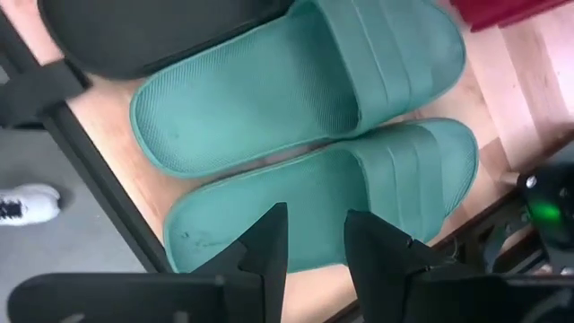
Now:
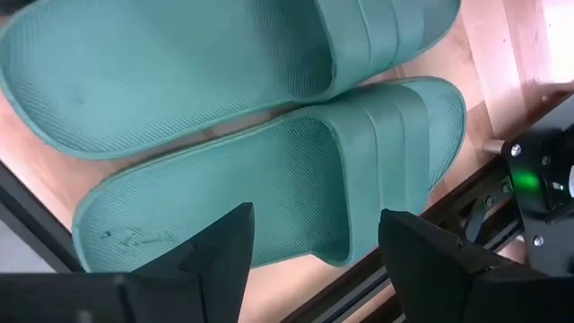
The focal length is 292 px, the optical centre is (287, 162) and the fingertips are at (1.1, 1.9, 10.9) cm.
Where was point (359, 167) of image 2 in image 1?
[380, 189]
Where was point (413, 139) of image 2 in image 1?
[426, 169]
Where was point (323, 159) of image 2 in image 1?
[352, 183]
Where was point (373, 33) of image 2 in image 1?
[389, 86]
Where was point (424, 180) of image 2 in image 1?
[439, 205]
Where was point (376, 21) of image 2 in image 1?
[391, 77]
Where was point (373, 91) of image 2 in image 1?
[392, 130]
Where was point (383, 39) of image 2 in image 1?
[397, 90]
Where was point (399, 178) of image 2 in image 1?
[415, 200]
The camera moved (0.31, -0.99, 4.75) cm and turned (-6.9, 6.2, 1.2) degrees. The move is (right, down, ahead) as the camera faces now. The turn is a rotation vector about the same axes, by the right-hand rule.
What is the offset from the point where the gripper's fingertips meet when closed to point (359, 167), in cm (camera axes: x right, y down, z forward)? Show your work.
Same point in image 1: (380, 189)
Lens distortion: small
Without the rotation = (380, 189) rotated by (6.9, -6.2, -1.2) degrees = (346, 152)
Parallax in y = 152 − 167 = -15 px
Pixels from centre = 152 − 162 = -10 px
Depth = (focal length × move down − pixels from centre × move ahead) ÷ parallax = (292 × (-0.99) − (-10) × 4.75) ÷ (-15) = (-289.08 − (-47.5)) ÷ (-15) = -241.58 ÷ (-15) = 16.1 cm
Right of the camera = (x − centre x) × depth ÷ focal length = (359 − 287) × 16.1 ÷ 292 = 4.0 cm
Down from the camera = (y − centre y) × depth ÷ focal length = (167 − 162) × 16.1 ÷ 292 = 0.3 cm
Offset = (right, down, depth) − fingertips = (4.0, 0.3, 16.1) − (1.1, 1.9, 10.9) = (2.9, -1.6, 5.2) cm
Between the fingers? no
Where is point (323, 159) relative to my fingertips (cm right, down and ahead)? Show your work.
Same point in image 1: (352, 183)
Lens distortion: small
Without the rotation = (352, 183) rotated by (6.9, -6.2, -1.2) degrees = (319, 147)
Parallax in y = 147 − 159 = -12 px
Pixels from centre = 147 − 162 = -15 px
Depth = (focal length × move down − pixels from centre × move ahead) ÷ parallax = (292 × (-0.99) − (-15) × 4.75) ÷ (-12) = (-289.08 − (-71.25)) ÷ (-12) = -217.83 ÷ (-12) = 18.2 cm
Right of the camera = (x − centre x) × depth ÷ focal length = (323 − 287) × 18.2 ÷ 292 = 2.2 cm
Down from the camera = (y − centre y) × depth ÷ focal length = (159 − 162) × 18.2 ÷ 292 = -0.2 cm
Offset = (right, down, depth) − fingertips = (2.2, -0.2, 18.2) − (1.1, 1.9, 10.9) = (1.1, -2.1, 7.3) cm
Between the fingers? no
